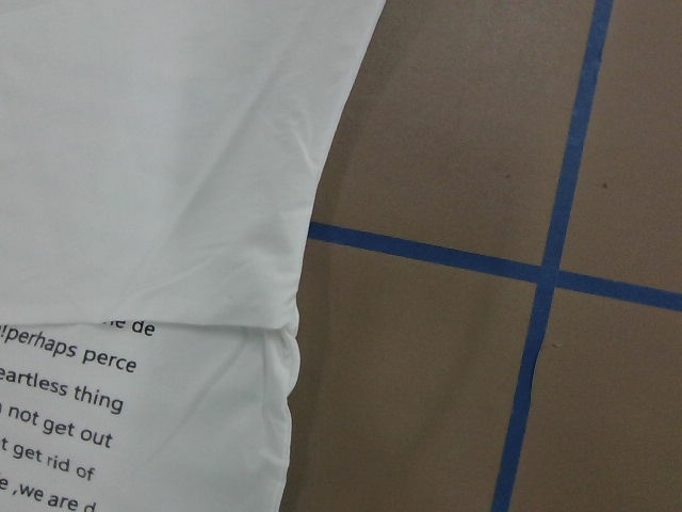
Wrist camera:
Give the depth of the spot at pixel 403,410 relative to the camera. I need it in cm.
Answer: about 28.5 cm
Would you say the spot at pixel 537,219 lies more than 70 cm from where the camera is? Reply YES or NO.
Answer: NO
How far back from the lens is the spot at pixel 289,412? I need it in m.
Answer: about 0.279 m
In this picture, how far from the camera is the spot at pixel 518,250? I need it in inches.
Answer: about 11.1 in
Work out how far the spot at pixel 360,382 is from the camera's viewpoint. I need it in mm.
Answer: about 286 mm
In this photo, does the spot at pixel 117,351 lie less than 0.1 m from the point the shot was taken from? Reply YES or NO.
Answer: NO
